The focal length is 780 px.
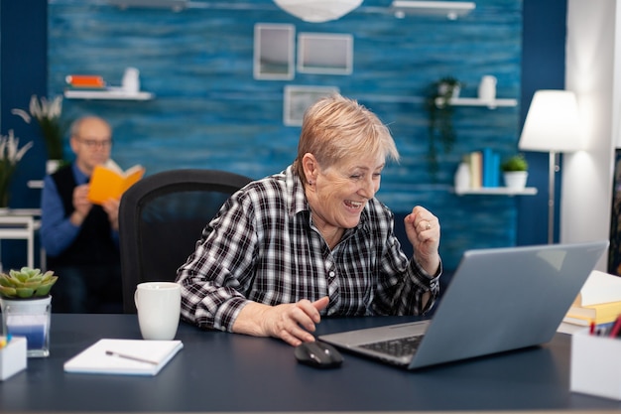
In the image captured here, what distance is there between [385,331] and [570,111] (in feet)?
12.3

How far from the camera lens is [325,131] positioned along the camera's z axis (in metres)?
1.84

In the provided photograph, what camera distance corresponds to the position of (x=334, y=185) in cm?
183

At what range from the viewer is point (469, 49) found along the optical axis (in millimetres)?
5324

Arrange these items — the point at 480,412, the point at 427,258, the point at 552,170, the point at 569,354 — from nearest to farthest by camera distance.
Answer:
the point at 480,412, the point at 569,354, the point at 427,258, the point at 552,170

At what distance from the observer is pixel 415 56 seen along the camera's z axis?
529 cm

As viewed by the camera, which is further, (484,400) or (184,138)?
(184,138)

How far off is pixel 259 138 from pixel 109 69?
1.08 m

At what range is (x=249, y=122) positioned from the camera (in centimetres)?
526

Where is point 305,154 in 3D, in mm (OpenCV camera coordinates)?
(-13, -127, 1897)

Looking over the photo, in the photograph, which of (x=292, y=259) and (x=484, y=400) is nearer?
(x=484, y=400)

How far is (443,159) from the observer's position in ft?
17.5

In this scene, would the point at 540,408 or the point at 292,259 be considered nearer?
the point at 540,408

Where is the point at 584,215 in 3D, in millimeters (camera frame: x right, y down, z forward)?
(1792, 58, 5113)

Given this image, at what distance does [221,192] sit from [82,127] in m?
2.38

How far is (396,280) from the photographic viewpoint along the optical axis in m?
1.97

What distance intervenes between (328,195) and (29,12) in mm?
3956

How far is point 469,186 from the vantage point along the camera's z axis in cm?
522

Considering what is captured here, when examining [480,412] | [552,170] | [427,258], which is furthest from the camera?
[552,170]

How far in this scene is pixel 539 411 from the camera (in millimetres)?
1051

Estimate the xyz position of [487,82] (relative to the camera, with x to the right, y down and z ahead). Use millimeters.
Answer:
(1172, -821, 5180)

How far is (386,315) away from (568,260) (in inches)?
30.0

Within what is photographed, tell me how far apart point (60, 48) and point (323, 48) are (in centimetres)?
173
